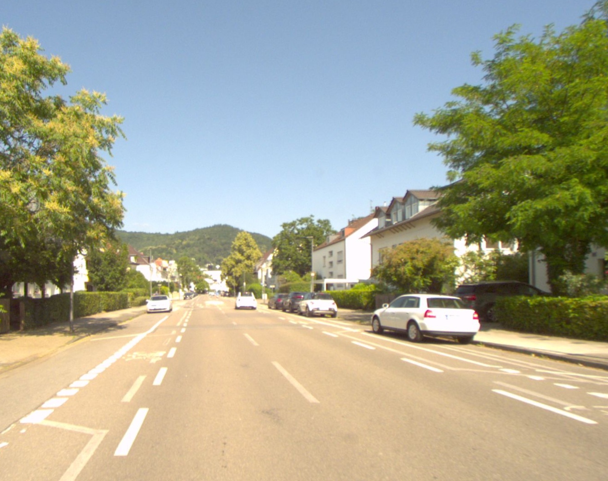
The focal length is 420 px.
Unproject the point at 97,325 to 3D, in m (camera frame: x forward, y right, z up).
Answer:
(18.29, -10.04, -4.06)

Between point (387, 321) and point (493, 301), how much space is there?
6.77 meters

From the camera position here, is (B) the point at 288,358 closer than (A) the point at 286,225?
Yes

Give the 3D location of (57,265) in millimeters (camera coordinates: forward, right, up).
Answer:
(15058, -9947, -917)

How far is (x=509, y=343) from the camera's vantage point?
13.8m

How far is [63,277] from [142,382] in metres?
11.7

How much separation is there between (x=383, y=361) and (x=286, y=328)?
858 cm

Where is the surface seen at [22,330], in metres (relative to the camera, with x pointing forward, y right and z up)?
(14.29, -11.24, -3.48)

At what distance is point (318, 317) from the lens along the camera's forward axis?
26507mm

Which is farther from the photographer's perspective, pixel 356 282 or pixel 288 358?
pixel 356 282

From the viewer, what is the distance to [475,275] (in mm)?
31048

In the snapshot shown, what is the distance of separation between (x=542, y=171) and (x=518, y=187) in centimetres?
65

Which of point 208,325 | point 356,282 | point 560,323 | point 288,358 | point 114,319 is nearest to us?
point 288,358

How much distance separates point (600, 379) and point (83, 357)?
1132 cm

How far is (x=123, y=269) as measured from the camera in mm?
33804

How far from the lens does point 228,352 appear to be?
1078 centimetres

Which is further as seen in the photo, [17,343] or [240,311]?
[240,311]

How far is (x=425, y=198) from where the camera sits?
35.5 meters

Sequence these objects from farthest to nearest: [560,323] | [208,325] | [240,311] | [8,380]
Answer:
[240,311], [208,325], [560,323], [8,380]

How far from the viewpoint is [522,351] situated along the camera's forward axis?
1198 centimetres

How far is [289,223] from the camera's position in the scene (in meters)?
81.3

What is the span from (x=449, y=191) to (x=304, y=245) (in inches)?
2289

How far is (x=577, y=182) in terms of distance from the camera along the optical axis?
14.1 metres
